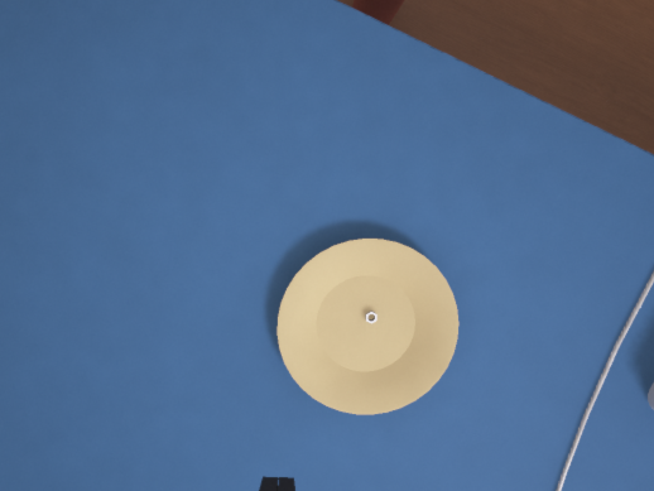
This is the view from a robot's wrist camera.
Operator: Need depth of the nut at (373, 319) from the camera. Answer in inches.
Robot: 17.6 inches.
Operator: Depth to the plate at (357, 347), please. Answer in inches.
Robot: 17.8 inches.
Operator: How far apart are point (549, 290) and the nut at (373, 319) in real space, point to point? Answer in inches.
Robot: 6.5 inches.
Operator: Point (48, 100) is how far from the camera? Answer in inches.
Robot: 16.1 inches.
